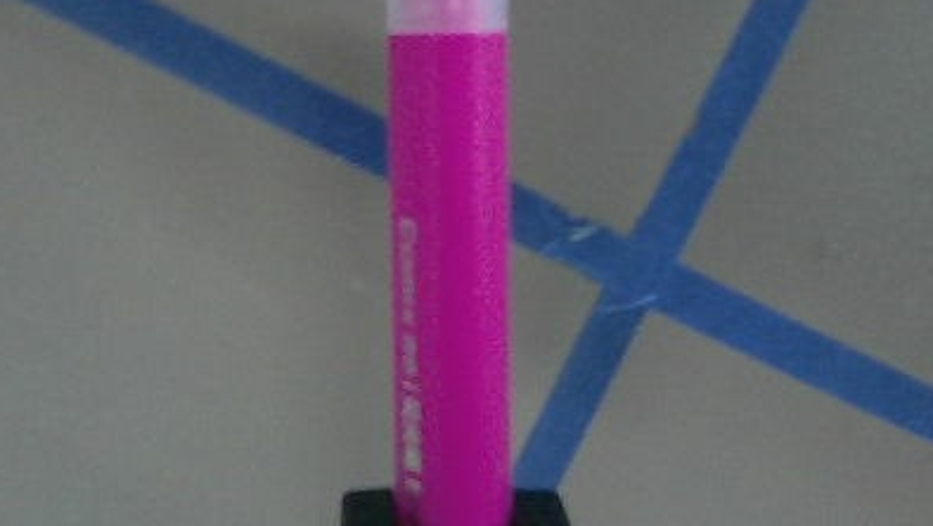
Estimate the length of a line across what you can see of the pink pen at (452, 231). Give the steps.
Real span ≈ 1.5 cm
Edges: (394, 232), (508, 231)
Apparent span = √((508 - 394)² + (232 - 231)²) = 114 px
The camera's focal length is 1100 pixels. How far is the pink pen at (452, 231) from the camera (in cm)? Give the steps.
Distance from the camera = focal length × real span / apparent span = 1100 × 1.5 / 114 = 14.5 cm
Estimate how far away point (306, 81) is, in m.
0.189
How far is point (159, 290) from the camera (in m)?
0.189
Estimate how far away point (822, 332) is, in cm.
20.5
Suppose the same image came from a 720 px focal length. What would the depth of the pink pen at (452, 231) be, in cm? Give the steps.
Distance from the camera = focal length × real span / apparent span = 720 × 1.5 / 114 = 9.5 cm
